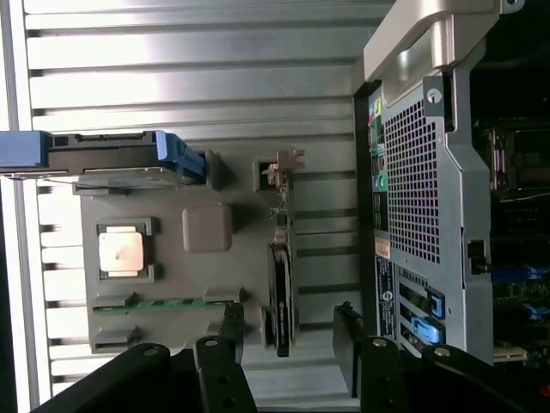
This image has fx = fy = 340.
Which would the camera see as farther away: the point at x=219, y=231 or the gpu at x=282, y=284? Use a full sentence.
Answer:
Seen from the camera, of the point at x=219, y=231 and the gpu at x=282, y=284 the further one is the gpu at x=282, y=284.
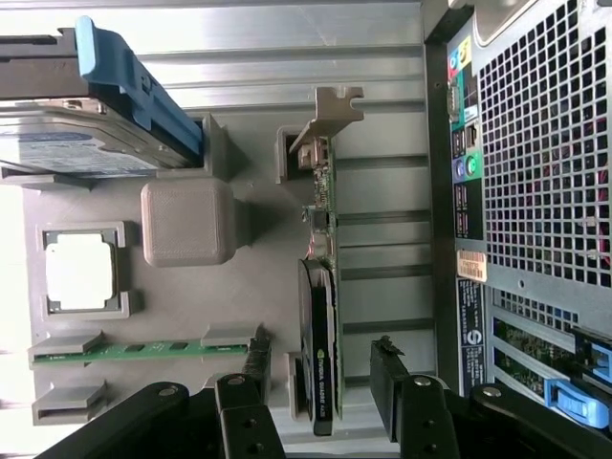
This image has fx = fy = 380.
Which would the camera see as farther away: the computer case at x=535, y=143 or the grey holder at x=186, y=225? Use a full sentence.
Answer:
Seen from the camera, of the computer case at x=535, y=143 and the grey holder at x=186, y=225 the further one is the computer case.
